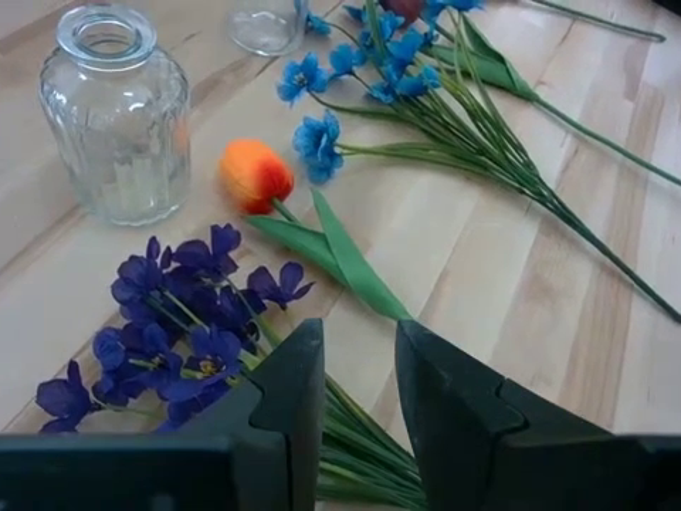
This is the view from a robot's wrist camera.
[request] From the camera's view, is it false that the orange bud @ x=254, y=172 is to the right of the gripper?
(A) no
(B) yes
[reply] B
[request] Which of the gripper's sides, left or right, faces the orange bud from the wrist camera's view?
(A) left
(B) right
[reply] A
